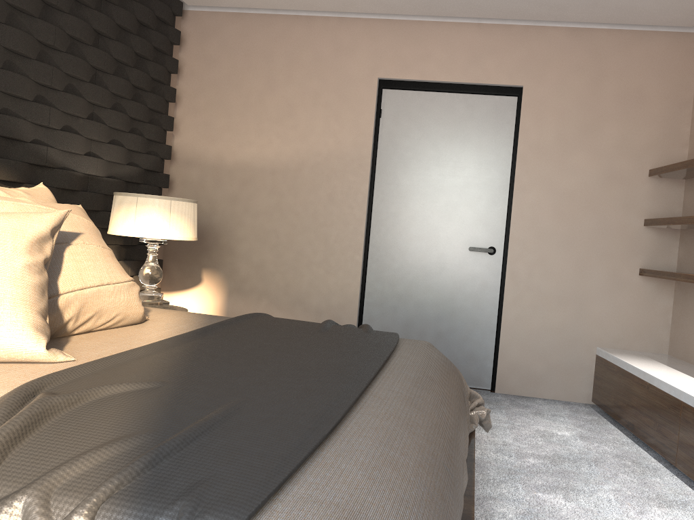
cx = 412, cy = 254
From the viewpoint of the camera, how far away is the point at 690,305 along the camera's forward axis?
3.70 m

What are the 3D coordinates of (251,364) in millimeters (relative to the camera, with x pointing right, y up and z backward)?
(-419, -287, -1545)

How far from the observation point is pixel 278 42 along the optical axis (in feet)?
13.9

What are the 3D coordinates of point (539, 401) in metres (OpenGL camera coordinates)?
(0.84, -0.98, -3.95)

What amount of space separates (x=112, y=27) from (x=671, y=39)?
3449mm

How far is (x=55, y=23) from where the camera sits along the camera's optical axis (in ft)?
9.87

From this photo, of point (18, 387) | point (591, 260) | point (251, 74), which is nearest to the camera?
point (18, 387)

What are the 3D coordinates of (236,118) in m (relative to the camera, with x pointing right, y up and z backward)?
(-1.26, 0.97, -4.27)

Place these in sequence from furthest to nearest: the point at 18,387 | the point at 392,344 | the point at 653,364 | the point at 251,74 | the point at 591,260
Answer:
the point at 251,74 > the point at 591,260 > the point at 653,364 > the point at 392,344 > the point at 18,387

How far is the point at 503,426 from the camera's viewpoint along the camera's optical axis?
10.9 ft

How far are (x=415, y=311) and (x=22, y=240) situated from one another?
9.55 ft

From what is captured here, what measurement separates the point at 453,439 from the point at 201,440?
28.0 inches

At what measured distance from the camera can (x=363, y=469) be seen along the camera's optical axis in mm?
1086

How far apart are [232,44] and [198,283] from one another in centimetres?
174

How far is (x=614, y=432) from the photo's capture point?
340 cm

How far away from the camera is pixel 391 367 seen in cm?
184

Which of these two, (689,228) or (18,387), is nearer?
(18,387)

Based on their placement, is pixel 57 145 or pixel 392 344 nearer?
pixel 392 344

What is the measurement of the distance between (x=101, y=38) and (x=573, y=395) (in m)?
3.63

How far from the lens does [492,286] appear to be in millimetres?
4117

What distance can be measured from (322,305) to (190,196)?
1251mm

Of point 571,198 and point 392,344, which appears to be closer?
point 392,344

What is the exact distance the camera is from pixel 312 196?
4.21 m
